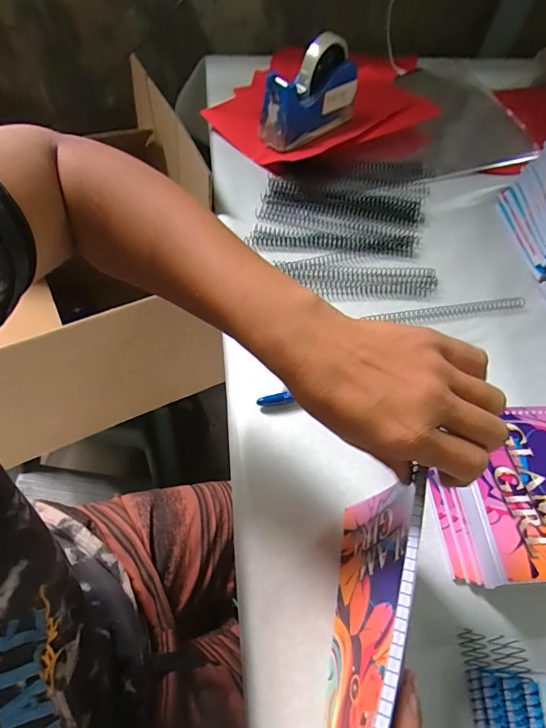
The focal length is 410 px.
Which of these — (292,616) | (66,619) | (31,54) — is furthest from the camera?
(31,54)

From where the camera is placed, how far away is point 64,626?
23.6cm

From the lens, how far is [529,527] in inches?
12.79

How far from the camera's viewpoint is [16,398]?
0.57m

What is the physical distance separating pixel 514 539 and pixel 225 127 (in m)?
0.69

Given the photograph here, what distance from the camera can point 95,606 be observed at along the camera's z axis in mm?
377

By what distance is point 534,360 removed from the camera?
0.50 m

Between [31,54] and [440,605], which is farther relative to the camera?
[31,54]

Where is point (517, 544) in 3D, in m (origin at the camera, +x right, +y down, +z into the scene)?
(0.191, 0.144, 0.316)

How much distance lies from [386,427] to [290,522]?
19.6cm

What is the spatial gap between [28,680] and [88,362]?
1.572 feet

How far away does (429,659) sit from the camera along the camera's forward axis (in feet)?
1.02

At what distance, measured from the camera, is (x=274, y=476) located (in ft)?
1.25

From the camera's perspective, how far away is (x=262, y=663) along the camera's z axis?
0.985 ft

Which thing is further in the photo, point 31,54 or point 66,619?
point 31,54

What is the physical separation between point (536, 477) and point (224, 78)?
81.1 centimetres

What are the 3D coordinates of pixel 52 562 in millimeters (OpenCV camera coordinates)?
(-135, 123, 235)

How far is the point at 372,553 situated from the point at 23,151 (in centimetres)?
34.6

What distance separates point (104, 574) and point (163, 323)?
397mm

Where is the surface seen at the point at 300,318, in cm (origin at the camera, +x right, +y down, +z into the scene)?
(1.4, -2.2, 22.6)

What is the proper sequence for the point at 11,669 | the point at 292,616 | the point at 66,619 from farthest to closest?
the point at 292,616, the point at 66,619, the point at 11,669

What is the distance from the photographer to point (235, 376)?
1.478ft

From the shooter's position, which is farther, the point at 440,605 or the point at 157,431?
the point at 157,431
